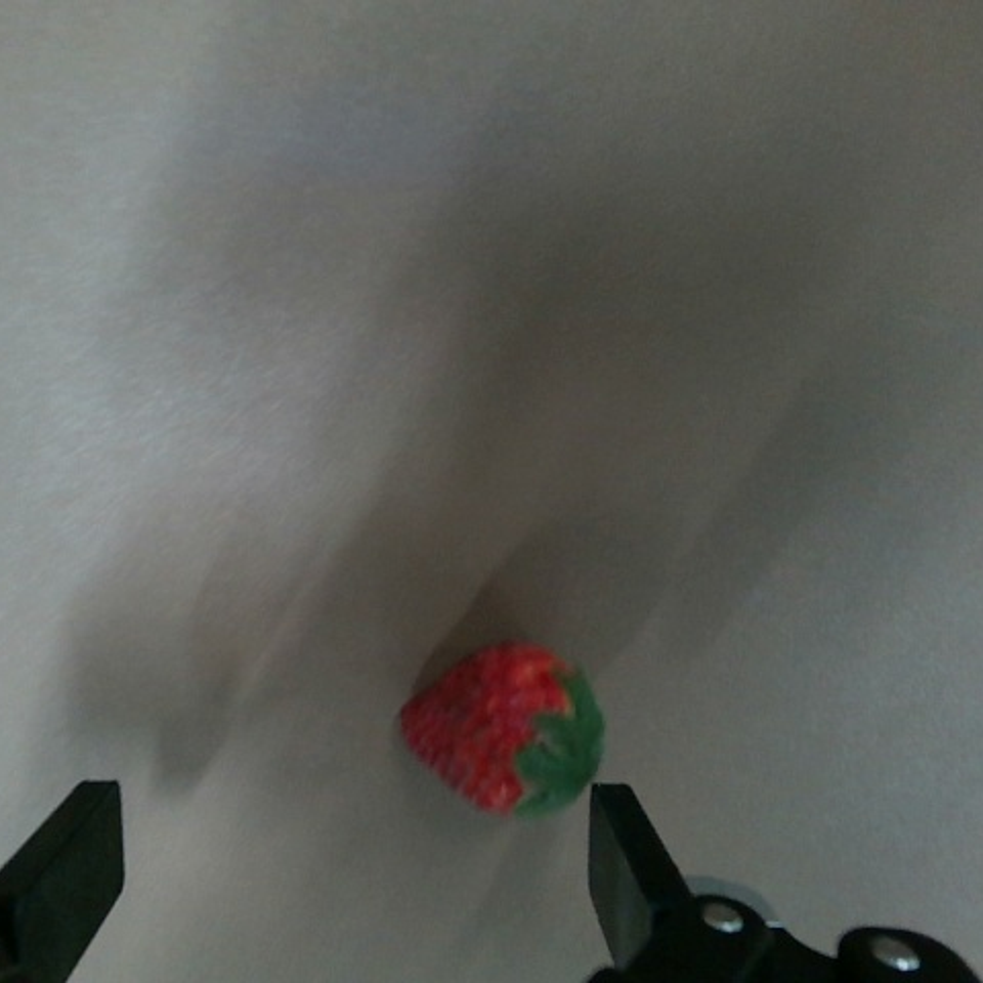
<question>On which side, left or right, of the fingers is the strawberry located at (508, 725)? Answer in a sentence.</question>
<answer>The answer is right.</answer>
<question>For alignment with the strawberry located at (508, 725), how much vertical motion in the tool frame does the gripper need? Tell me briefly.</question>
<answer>Target offset 2.1cm up.</answer>
